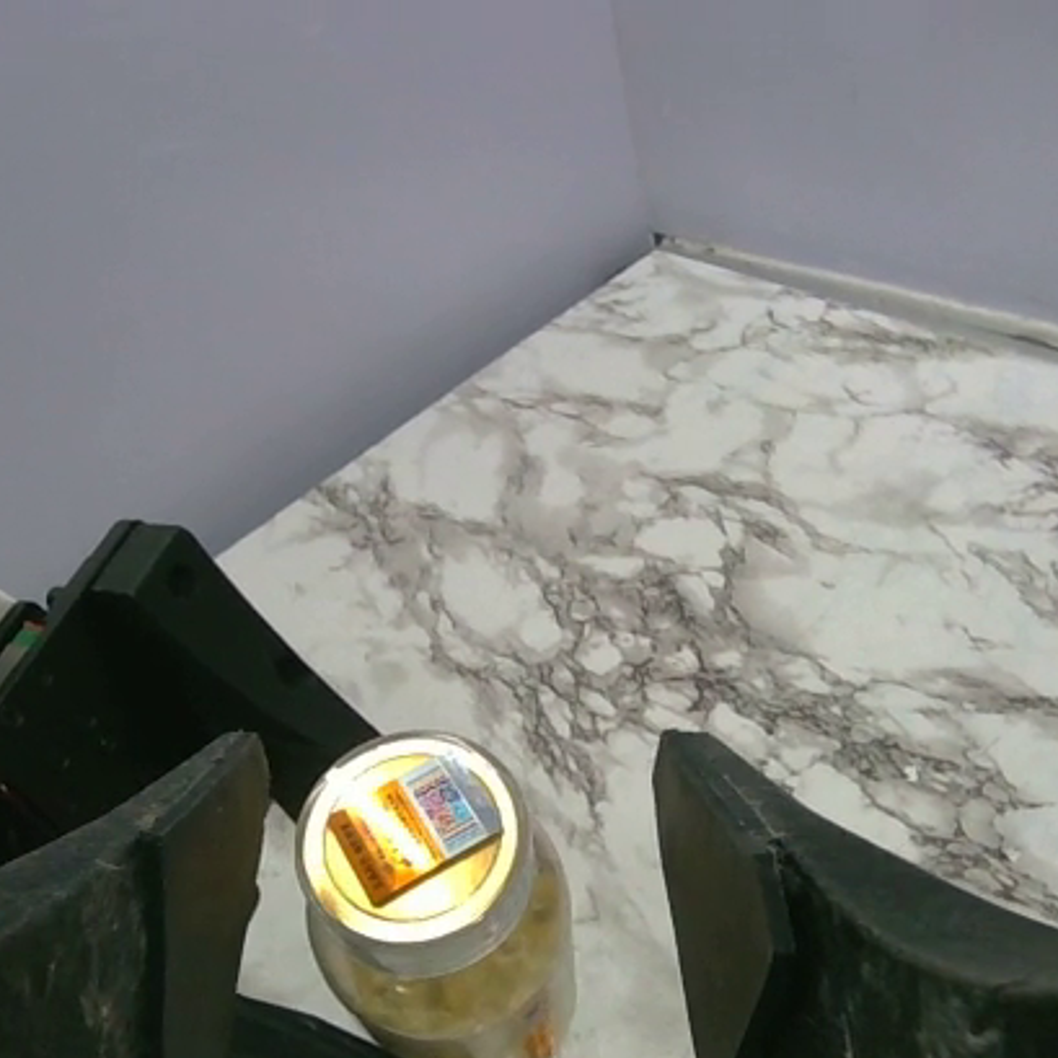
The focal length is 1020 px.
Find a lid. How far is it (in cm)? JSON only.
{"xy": [412, 847], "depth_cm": 16.5}
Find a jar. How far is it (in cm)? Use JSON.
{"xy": [435, 891], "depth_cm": 16.2}
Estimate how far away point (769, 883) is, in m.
0.090
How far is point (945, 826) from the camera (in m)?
0.440
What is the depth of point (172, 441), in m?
0.704
